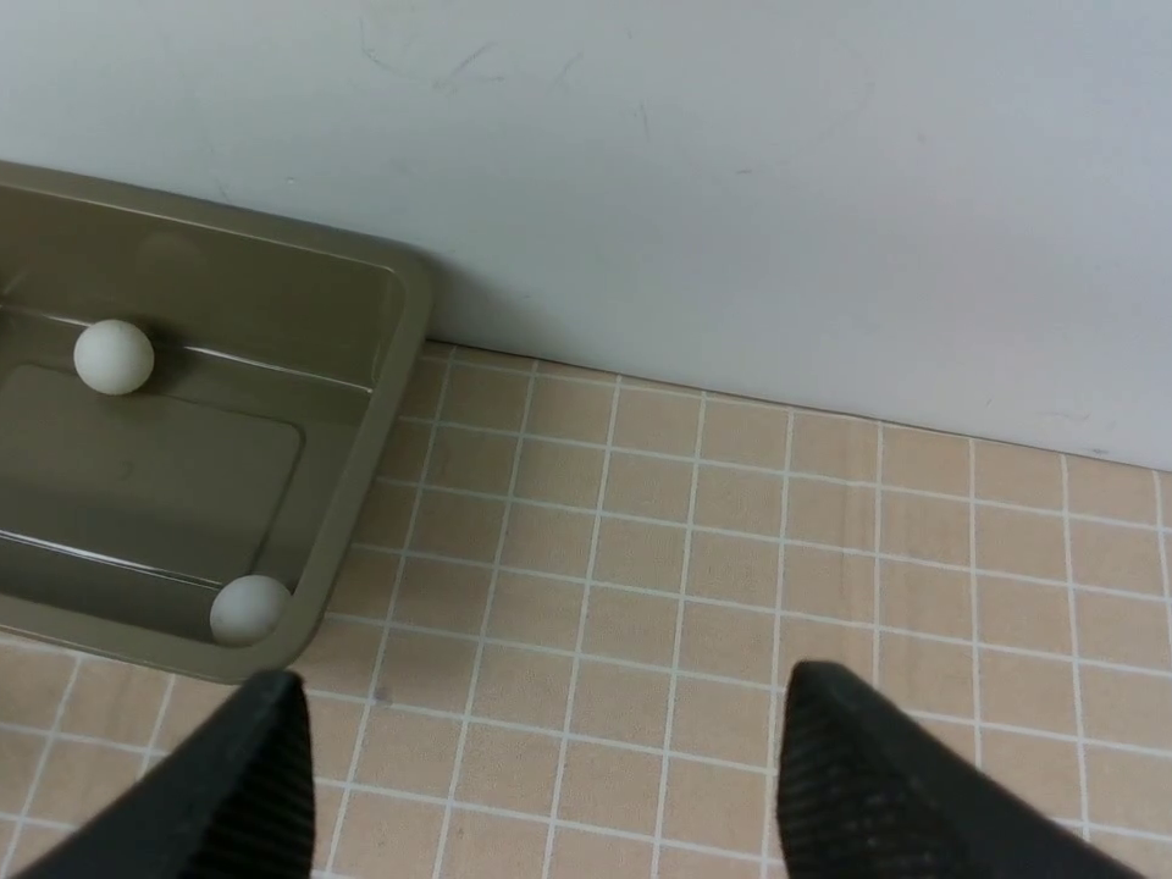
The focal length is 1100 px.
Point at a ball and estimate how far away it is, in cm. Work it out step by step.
Position in the image: (115, 358)
Opposite edges: (113, 320), (113, 394)
Size in pixels = 394 - 320 = 74 px
Physical size: about 4.0 cm
Depth = focal length * physical size / size in pixels = 1100 * 4.0 / 74 = 59.5 cm
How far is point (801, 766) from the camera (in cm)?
11.1
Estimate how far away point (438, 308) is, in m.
0.608
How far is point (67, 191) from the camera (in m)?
0.566
